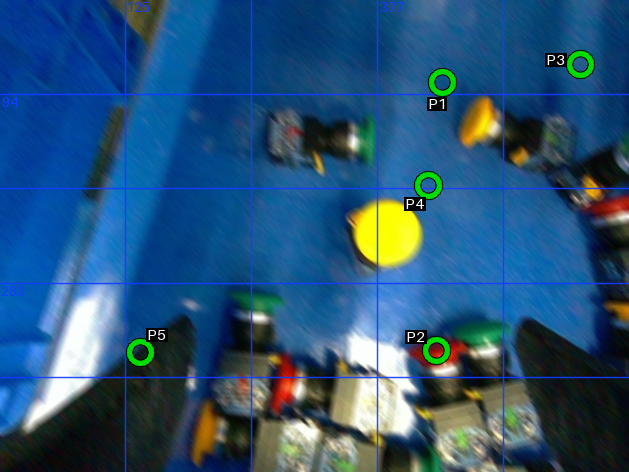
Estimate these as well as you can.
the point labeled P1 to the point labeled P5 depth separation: 22 centimetres
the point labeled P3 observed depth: 31 centimetres
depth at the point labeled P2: 24 centimetres
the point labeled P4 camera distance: 29 centimetres
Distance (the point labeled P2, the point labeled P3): 26 centimetres
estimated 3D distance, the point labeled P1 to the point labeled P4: 9 centimetres
